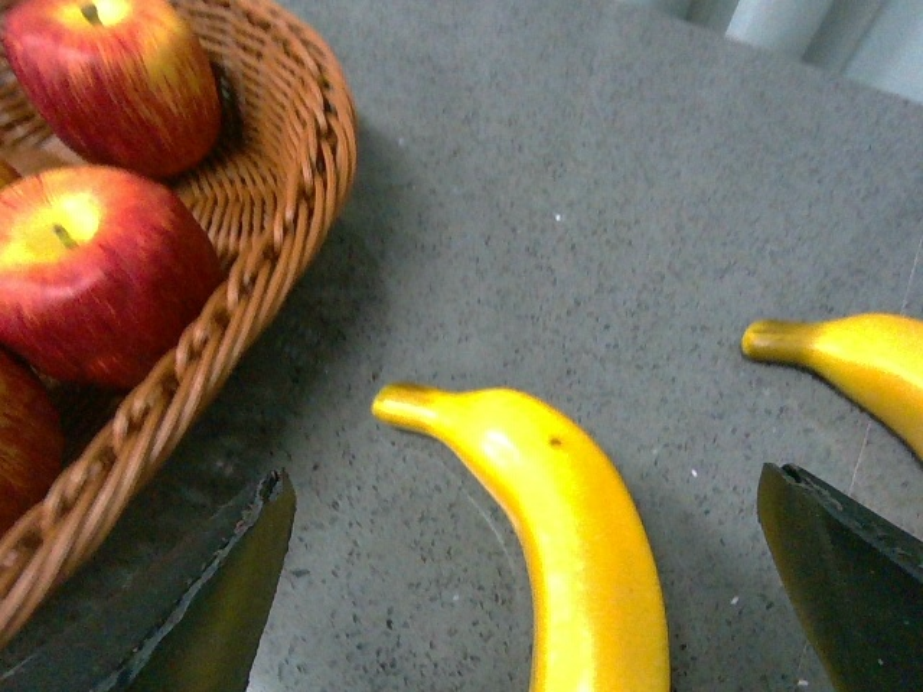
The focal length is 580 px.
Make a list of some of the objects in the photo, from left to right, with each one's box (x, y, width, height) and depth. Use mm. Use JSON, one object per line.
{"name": "brown wicker basket", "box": [0, 0, 356, 646], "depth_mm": 264}
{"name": "red apple", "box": [0, 166, 222, 223], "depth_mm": 168}
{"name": "red apple", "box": [0, 350, 63, 183], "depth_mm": 167}
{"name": "red apple", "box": [3, 0, 218, 177], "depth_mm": 225}
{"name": "yellow banana", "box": [372, 383, 297, 309], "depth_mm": 153}
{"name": "yellow banana", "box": [741, 313, 182, 144], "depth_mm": 212}

